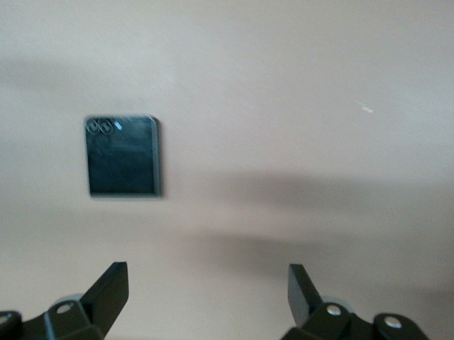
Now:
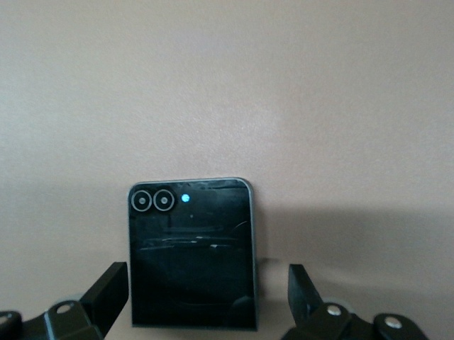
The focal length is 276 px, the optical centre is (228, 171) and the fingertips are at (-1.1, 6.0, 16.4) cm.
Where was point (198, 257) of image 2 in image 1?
[126, 161]
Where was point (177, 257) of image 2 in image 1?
[114, 159]
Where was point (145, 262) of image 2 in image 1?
[95, 160]
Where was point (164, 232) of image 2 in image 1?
[106, 145]
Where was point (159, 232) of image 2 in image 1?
[102, 145]
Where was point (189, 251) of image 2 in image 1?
[120, 158]
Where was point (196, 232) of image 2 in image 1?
[126, 147]
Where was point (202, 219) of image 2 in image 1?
[129, 140]
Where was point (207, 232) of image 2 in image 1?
[130, 147]
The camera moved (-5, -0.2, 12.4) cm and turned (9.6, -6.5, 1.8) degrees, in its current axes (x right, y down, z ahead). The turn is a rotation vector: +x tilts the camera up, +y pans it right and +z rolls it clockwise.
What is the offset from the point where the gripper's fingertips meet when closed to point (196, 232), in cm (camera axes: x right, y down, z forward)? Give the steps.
In image 1: (126, 147)
Lens distortion: small
Without the rotation = (126, 147) rotated by (-9.6, 6.5, -1.8) degrees = (160, 196)
Shift in x = 160 - 196 = -36 px
Pixels from centre = 160 - 228 = -68 px
Depth = (focal length * move right - pixels from centre * move ahead) / shift = (276 * (-5) - (-68) * 12.4) / (-36) = (-1380 - (-843.2)) / (-36) = -536.8 / (-36) = 14.9 cm
Right of the camera = (x - centre x) * depth / focal length = (196 - 228) * 14.9 / 276 = -1.7 cm
Down from the camera = (y - centre y) * depth / focal length = (232 - 171) * 14.9 / 276 = 3.3 cm
From the fingertips = (right, down, depth) - fingertips = (-1.7, 3.3, 14.9) - (-1.1, 6.0, 16.4) = (-0.6, -2.7, -1.5) cm
Is that point where the fingertips would close? no
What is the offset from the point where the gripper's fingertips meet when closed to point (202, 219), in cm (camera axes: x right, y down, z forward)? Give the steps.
In image 1: (129, 140)
Lens distortion: small
Without the rotation = (129, 140) rotated by (-9.6, 6.5, -1.8) degrees = (163, 189)
Shift in x = 163 - 202 = -39 px
Pixels from centre = 163 - 228 = -65 px
Depth = (focal length * move right - pixels from centre * move ahead) / shift = (276 * (-5) - (-65) * 12.4) / (-39) = (-1380 - (-806)) / (-39) = -574 / (-39) = 14.7 cm
Right of the camera = (x - centre x) * depth / focal length = (202 - 228) * 14.7 / 276 = -1.4 cm
Down from the camera = (y - centre y) * depth / focal length = (219 - 171) * 14.7 / 276 = 2.6 cm
From the fingertips = (right, down, depth) - fingertips = (-1.4, 2.6, 14.7) - (-1.1, 6.0, 16.4) = (-0.3, -3.4, -1.7) cm
Is that point where the fingertips would close? no
